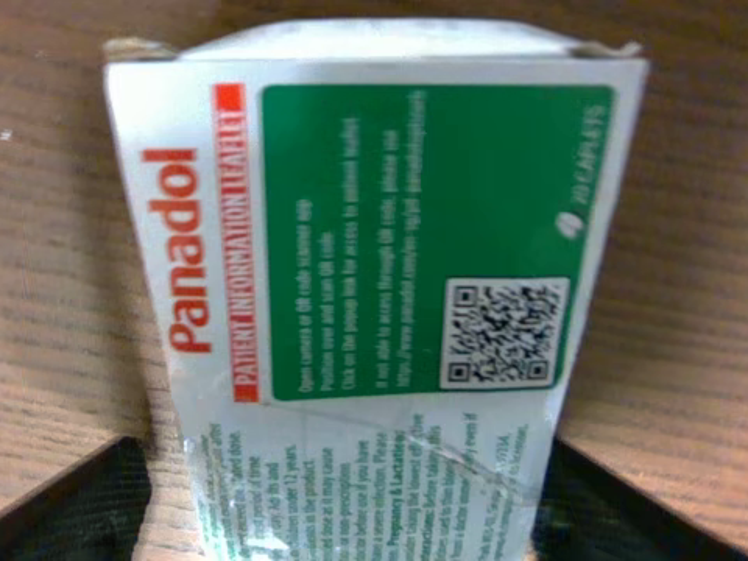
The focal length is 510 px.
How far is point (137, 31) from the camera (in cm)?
7.2
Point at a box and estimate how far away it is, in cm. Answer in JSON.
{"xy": [374, 161], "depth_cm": 4.7}
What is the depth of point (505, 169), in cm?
4.8
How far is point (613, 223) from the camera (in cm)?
8.1
